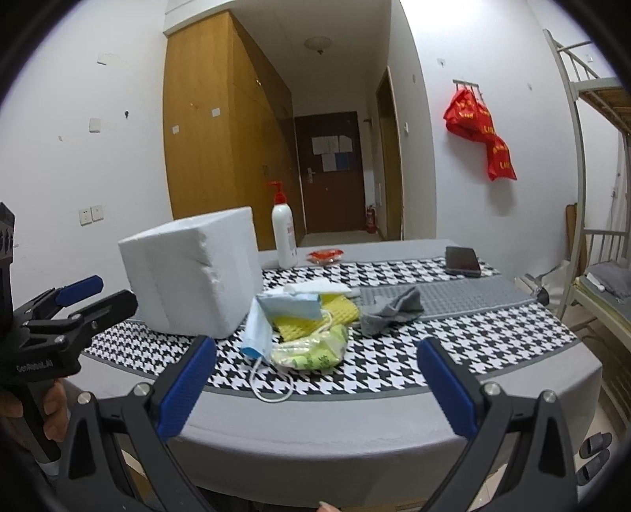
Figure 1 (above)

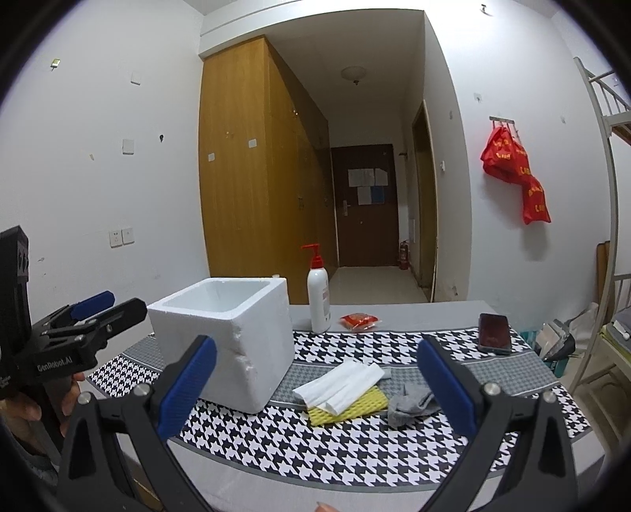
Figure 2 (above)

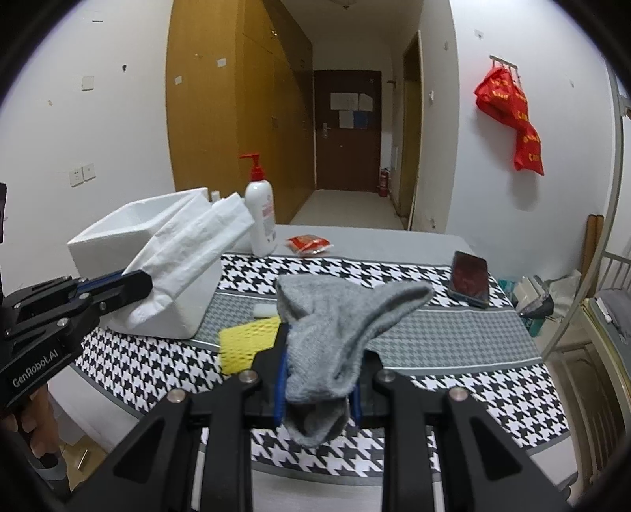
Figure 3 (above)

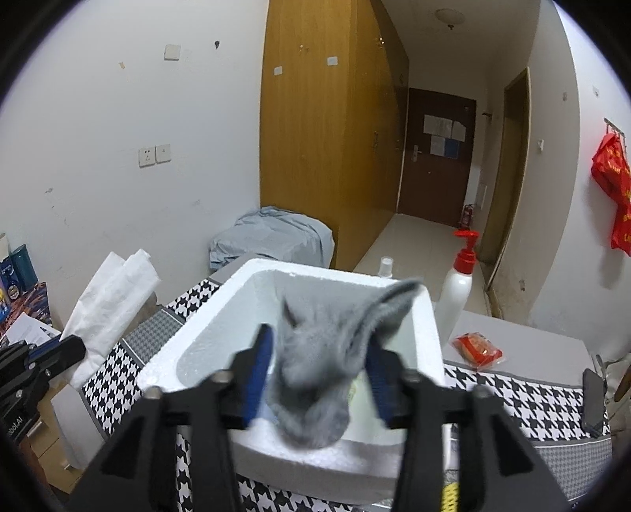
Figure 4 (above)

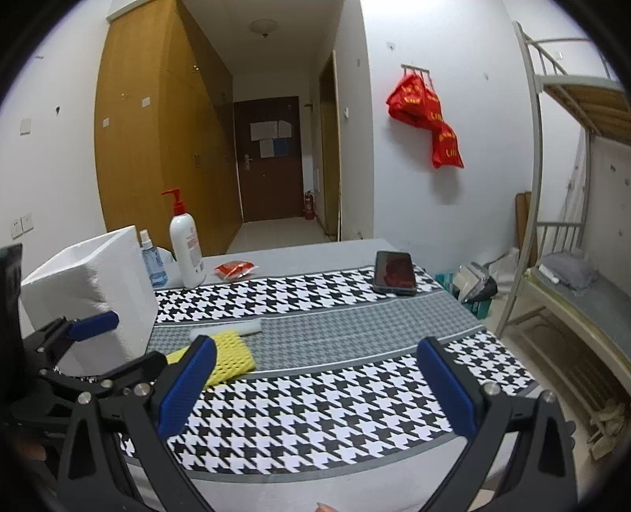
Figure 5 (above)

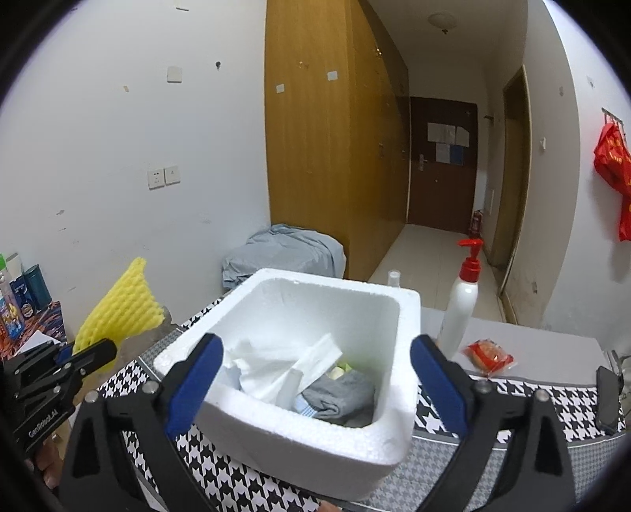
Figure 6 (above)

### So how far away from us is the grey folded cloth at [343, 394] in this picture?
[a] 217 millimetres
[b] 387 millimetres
[a] 217 millimetres

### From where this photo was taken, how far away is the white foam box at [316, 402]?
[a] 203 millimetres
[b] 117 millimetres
[a] 203 millimetres

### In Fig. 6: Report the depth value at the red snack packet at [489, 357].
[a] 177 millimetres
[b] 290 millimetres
[b] 290 millimetres

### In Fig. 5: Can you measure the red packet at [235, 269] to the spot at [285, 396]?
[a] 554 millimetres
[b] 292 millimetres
[b] 292 millimetres

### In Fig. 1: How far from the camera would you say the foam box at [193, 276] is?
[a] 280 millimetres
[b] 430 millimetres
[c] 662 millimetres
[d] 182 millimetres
[a] 280 millimetres

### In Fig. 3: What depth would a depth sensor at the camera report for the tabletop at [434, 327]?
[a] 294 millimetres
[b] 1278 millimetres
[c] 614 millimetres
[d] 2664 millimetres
[a] 294 millimetres

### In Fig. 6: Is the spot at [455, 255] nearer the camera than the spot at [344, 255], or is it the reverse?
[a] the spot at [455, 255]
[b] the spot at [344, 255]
[b] the spot at [344, 255]

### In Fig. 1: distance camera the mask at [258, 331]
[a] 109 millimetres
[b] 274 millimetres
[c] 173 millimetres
[b] 274 millimetres

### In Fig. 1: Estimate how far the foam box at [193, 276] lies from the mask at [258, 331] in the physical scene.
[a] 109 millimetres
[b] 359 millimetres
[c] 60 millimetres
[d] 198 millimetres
[a] 109 millimetres

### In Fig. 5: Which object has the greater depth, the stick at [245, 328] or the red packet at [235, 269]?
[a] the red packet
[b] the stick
[a] the red packet

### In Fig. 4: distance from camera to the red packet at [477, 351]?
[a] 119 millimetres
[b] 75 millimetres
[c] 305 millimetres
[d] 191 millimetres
[c] 305 millimetres

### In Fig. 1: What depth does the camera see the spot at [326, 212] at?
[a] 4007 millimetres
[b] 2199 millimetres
[a] 4007 millimetres

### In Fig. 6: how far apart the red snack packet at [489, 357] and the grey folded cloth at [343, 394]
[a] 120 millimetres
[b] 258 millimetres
[b] 258 millimetres

